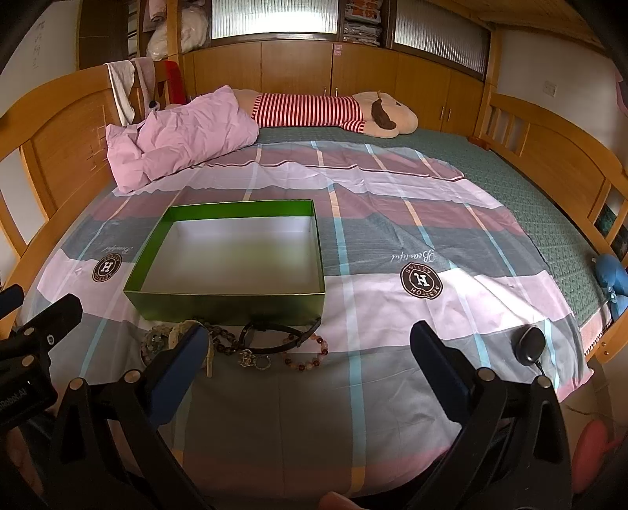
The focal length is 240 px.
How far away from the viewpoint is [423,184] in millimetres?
644

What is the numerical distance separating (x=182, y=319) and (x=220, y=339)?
0.210 feet

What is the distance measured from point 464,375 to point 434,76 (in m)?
1.626

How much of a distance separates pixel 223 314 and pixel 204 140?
0.629m

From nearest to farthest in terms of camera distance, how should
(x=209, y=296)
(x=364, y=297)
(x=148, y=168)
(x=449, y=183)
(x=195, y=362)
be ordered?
1. (x=195, y=362)
2. (x=209, y=296)
3. (x=364, y=297)
4. (x=148, y=168)
5. (x=449, y=183)

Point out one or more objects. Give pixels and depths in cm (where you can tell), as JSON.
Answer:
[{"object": "dark bead string", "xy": [224, 336]}, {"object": "pink bead bracelet", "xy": [306, 355]}, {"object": "small metal charm", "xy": [253, 359], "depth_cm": 28.0}, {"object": "black band", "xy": [281, 334]}]

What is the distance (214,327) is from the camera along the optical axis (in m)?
0.306

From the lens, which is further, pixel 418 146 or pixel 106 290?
pixel 418 146

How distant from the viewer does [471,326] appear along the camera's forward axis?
0.312 metres

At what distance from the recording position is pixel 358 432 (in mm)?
218

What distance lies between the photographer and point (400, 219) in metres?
0.506

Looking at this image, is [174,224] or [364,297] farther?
[174,224]

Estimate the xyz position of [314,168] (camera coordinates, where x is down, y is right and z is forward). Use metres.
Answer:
(-0.253, 0.011, 0.672)

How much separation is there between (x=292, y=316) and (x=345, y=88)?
4.292 ft

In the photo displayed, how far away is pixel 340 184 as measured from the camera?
0.565 metres

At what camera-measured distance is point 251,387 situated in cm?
25.5

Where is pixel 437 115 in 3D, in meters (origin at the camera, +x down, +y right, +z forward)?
(-0.896, 0.816, 1.199)

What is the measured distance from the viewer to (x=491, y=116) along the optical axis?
109.4 centimetres
